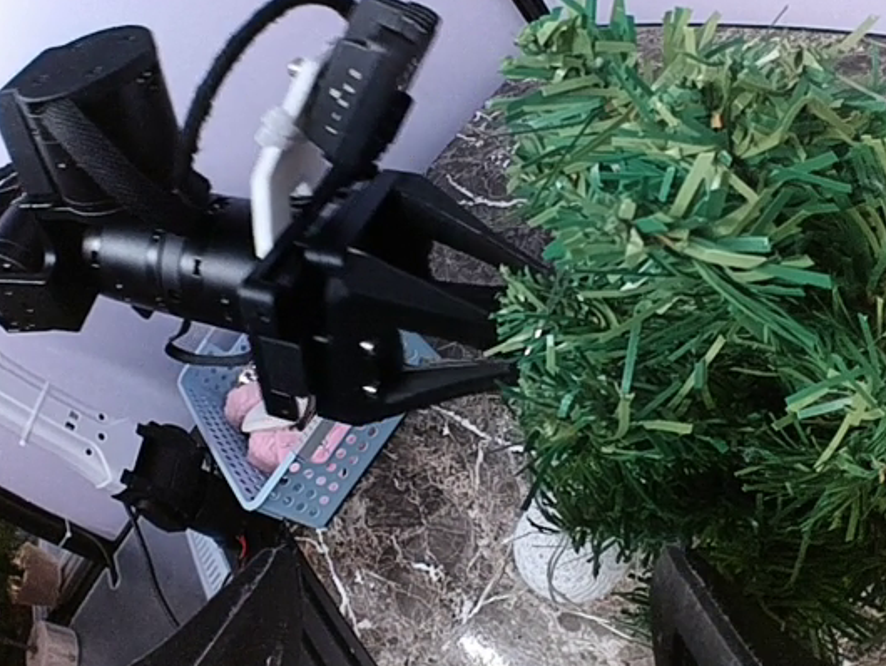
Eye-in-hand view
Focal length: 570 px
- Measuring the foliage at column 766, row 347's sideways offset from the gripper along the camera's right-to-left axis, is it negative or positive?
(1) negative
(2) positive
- 1
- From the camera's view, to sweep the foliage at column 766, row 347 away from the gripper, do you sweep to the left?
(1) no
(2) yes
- 1
